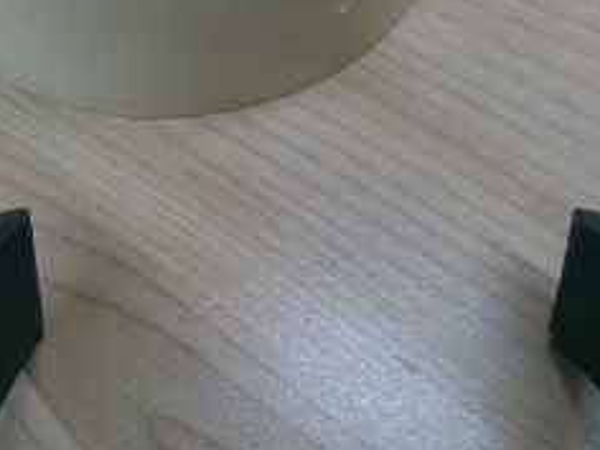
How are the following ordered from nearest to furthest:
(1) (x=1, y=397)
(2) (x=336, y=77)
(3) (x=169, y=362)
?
(1) (x=1, y=397)
(3) (x=169, y=362)
(2) (x=336, y=77)

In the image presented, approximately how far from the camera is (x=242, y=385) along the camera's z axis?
0.309 feet

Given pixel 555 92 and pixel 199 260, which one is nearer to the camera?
pixel 199 260

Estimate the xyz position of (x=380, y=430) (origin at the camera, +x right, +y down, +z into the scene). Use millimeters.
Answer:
(13, 34, 93)

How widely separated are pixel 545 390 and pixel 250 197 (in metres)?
0.062

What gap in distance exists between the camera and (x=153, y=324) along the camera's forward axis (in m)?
0.097

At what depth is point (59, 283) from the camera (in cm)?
9.8

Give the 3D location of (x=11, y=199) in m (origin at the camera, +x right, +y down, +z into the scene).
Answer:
(-0.057, -0.005, 0.103)

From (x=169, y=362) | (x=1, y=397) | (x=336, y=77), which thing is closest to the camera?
(x=1, y=397)

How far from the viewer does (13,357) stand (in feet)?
0.249

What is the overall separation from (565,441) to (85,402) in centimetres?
7.9

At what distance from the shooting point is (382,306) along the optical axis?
10.2 cm

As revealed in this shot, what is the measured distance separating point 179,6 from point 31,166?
0.047m

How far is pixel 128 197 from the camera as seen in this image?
106mm

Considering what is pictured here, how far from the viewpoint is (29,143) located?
0.356 feet

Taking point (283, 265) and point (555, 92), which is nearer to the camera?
point (283, 265)

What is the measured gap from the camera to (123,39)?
9.0 cm

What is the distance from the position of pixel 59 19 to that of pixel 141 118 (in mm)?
30

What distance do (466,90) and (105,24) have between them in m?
0.078

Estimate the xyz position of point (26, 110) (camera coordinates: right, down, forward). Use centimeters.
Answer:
(-5.8, -2.4, 11.2)

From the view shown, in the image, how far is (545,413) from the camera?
0.319 feet
